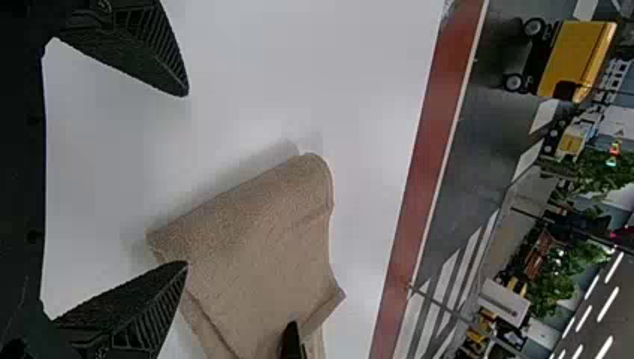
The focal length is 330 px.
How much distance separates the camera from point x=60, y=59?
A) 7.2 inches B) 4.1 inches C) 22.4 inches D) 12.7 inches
A
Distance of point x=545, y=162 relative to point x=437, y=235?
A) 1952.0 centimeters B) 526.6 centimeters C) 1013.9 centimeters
B
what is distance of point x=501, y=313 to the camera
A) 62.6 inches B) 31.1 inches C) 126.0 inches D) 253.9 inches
D
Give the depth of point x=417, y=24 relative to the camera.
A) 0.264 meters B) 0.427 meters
B
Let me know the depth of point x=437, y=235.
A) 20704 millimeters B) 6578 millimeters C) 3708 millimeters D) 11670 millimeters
C
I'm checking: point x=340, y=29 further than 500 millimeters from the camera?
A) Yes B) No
B
